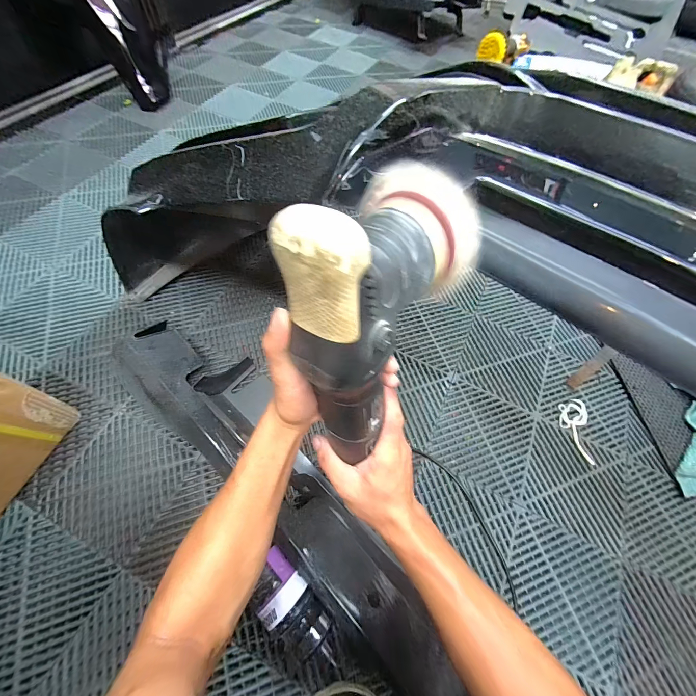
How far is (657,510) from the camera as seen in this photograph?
61.7 cm

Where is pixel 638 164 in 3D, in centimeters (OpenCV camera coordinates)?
(35.6, -22.4, 37.8)

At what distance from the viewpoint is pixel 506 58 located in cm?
104.7

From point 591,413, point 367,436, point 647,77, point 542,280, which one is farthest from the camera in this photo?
point 647,77

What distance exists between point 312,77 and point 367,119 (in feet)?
4.626

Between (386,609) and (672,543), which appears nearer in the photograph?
(386,609)

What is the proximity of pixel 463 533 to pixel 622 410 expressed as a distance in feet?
1.606

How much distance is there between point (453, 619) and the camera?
0.288 m

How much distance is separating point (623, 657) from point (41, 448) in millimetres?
1082

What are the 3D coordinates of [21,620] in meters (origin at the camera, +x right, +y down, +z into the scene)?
(-0.508, 0.424, 0.480)

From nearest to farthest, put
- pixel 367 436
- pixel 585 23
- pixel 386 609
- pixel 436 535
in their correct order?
pixel 367 436, pixel 436 535, pixel 386 609, pixel 585 23

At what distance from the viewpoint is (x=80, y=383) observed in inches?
25.92

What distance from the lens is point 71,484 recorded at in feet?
1.892

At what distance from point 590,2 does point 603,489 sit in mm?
2027

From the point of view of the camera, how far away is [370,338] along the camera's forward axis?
0.677 ft

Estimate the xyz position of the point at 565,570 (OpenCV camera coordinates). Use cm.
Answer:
(39.7, 40.6, 56.3)

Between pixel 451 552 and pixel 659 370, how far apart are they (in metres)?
0.249

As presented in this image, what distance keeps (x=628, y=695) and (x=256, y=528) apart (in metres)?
0.687

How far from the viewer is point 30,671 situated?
0.457 metres

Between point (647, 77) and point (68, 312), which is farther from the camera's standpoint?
point (647, 77)

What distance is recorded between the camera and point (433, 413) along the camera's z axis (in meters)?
0.682

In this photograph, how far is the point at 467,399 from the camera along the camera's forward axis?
2.303 ft

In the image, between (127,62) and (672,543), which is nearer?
(672,543)
